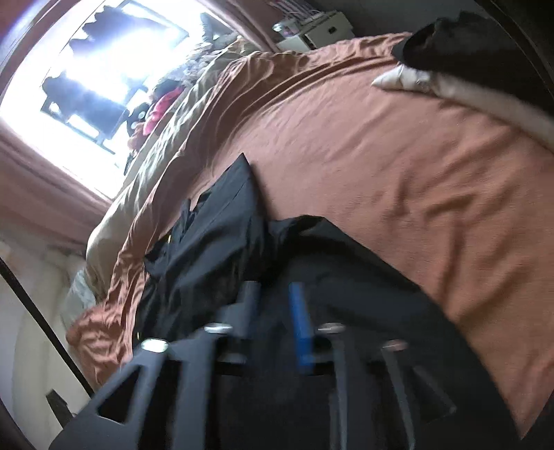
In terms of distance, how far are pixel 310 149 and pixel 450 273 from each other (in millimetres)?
235

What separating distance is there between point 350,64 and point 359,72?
0.175ft

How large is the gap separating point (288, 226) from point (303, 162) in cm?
11.6

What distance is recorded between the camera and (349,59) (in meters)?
0.297

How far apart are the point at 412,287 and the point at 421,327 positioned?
0.030 meters

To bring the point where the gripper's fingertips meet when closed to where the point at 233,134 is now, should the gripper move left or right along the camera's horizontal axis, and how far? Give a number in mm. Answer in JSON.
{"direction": "left", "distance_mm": 111}

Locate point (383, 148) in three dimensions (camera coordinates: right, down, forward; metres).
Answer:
(0.114, -0.089, 0.186)

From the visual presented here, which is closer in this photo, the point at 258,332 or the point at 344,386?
the point at 344,386

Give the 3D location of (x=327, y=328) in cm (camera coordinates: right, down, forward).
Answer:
(2.1, 3.6, 7.5)

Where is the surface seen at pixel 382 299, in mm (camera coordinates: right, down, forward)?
(75, 43, 128)

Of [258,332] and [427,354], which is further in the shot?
[258,332]

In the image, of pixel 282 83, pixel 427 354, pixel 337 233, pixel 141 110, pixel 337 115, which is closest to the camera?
pixel 427 354

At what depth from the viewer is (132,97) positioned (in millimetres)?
1360

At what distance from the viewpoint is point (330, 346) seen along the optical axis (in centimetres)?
6.9

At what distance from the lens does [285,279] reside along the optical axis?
0.647ft

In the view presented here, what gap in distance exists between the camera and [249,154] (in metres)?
0.413

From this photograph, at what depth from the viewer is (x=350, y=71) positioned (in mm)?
286

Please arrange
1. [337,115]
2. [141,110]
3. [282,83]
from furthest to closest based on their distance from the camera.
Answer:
1. [141,110]
2. [282,83]
3. [337,115]

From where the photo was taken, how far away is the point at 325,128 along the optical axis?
0.274 meters

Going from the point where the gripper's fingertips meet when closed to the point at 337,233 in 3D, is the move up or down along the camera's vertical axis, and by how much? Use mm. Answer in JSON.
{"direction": "up", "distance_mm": 38}

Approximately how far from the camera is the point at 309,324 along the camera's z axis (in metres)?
0.079

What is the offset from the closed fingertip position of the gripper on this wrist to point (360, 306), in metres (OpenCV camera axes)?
(0.060, 0.013, 0.005)

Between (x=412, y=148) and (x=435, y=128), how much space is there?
0.036 m

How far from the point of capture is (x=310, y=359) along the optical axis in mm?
65

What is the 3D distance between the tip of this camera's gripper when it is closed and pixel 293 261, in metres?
0.076

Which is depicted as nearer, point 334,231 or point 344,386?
point 344,386
